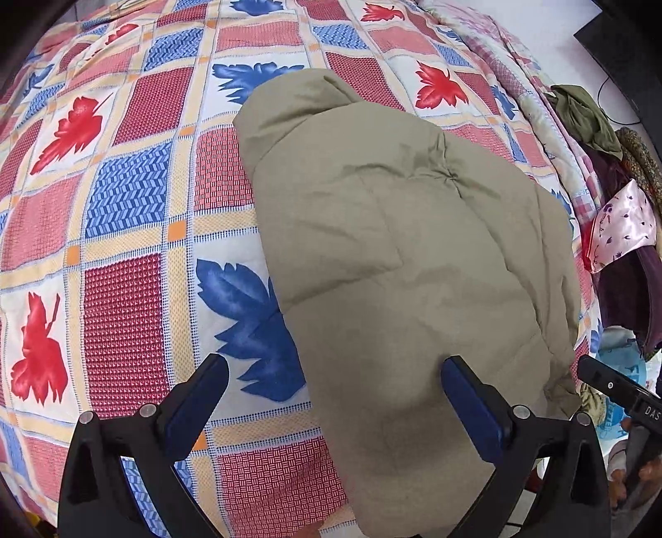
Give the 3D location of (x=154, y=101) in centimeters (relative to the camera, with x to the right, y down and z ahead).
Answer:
(-23.6, -24.1, 20.9)

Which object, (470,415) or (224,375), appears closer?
(470,415)

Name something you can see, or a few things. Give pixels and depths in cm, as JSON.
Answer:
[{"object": "patterned bedspread", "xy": [124, 257], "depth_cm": 17.1}, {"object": "folded khaki jacket", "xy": [414, 269], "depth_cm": 12.2}]

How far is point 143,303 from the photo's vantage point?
17.2cm

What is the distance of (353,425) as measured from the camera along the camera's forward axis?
0.119 meters

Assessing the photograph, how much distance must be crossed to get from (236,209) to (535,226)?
243 millimetres

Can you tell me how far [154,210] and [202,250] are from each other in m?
0.068

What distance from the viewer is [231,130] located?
0.720 ft

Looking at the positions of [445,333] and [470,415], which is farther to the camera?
[445,333]

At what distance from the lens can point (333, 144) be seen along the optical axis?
133 mm

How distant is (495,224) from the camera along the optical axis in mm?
138

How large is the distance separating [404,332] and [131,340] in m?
0.211

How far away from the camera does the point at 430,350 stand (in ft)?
0.380

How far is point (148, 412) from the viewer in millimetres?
60

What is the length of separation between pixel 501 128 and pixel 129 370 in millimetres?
601

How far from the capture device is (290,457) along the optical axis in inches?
6.81

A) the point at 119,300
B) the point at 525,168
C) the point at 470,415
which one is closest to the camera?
the point at 470,415

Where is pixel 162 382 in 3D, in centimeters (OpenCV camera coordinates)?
(-14.0, 8.1, 16.5)
